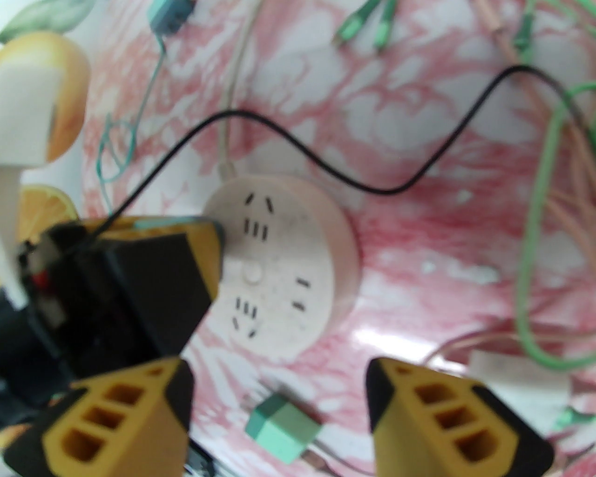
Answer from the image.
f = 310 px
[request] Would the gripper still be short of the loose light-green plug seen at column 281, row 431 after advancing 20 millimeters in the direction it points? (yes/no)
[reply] Yes
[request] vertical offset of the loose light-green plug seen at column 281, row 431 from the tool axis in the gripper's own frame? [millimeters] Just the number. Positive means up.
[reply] -112
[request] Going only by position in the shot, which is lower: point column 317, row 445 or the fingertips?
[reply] Point column 317, row 445
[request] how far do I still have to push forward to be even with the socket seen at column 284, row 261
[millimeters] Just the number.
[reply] 67
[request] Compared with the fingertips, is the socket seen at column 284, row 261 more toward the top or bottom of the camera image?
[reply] Top
